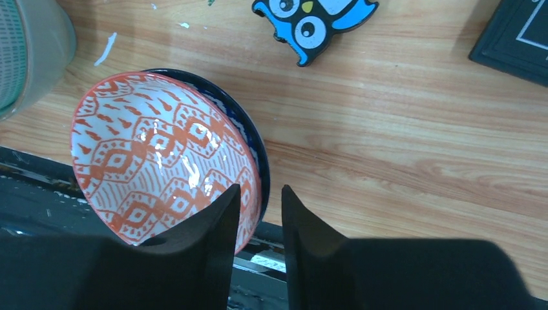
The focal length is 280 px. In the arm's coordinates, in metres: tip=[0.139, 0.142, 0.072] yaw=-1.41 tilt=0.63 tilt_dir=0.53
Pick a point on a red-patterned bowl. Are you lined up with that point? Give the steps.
Red-patterned bowl: pixel (160, 153)
Spot straight below the gripper: (260, 189)
Offset right in the image ≈ -0.080 m
Offset up in the image ≈ 0.007 m
Image right, in the arm's axes = (cos(yaw), sin(yaw)) = (cos(-1.41), sin(-1.41)) = (0.160, -0.987)
Image up, in the arm's axes = (-sin(yaw), cos(yaw)) = (0.987, 0.160)
Move = offset right × image right + offset up × image up = -0.080 × (0.160, -0.987) + 0.007 × (0.987, 0.160) = (-0.006, 0.080) m
New position = tip + move = (0.139, 0.142) + (-0.006, 0.080) = (0.133, 0.222) m
Length of the move = √((-0.006)² + 0.080²) = 0.080 m
Lined up (within 0.02 m)? 0.080 ≥ 0.02, so no
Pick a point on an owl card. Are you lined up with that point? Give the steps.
Owl card: pixel (307, 20)
Spot straight below the gripper: (260, 189)
Offset right in the image ≈ 0.015 m
Offset up in the image ≈ 0.089 m
Image right, in the arm's axes = (cos(yaw), sin(yaw)) = (cos(-1.41), sin(-1.41)) = (0.160, -0.987)
Image up, in the arm's axes = (-sin(yaw), cos(yaw)) = (0.987, 0.160)
Move = offset right × image right + offset up × image up = 0.015 × (0.160, -0.987) + 0.089 × (0.987, 0.160) = (0.090, -0.001) m
New position = tip + move = (0.139, 0.142) + (0.090, -0.001) = (0.229, 0.141) m
Length of the move = √(0.090² + (-0.001)²) = 0.090 m
Lined up (within 0.02 m)? 0.090 ≥ 0.02, so no
